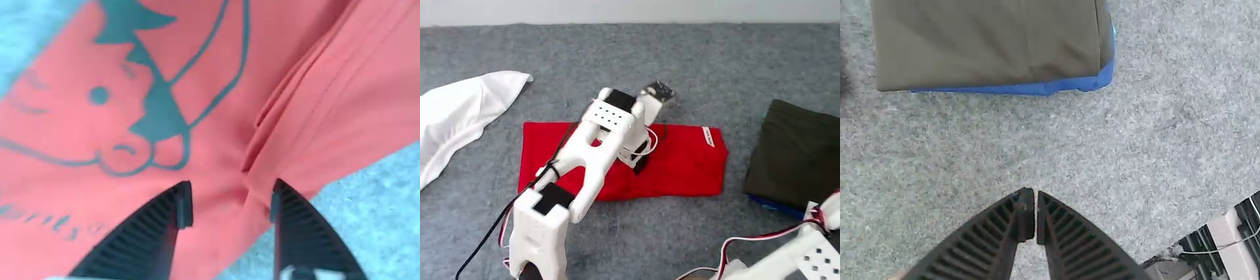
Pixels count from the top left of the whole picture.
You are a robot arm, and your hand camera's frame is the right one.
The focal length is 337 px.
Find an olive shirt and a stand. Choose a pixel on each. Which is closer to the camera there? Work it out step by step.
Olive shirt: pixel (985, 20), depth ≈ 21.2 cm
Stand: pixel (1246, 242), depth ≈ 96.5 cm
Compare the depths: 21.2 < 96.5
Answer: olive shirt
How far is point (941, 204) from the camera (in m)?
0.26
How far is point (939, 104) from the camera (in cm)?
25.8
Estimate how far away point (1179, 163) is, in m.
0.31
